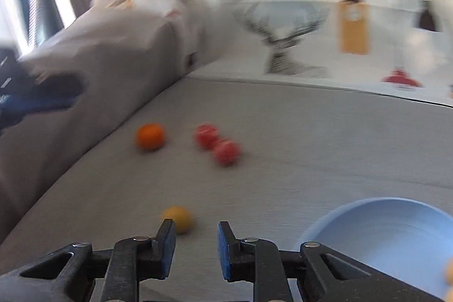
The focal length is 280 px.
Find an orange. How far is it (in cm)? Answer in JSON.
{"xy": [151, 134], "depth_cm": 37.2}
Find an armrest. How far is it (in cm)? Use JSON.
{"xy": [96, 74], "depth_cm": 35.5}
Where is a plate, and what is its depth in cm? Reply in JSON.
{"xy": [393, 224], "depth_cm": 20.4}
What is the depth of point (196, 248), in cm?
24.9
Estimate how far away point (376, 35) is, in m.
0.42
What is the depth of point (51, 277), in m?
0.07
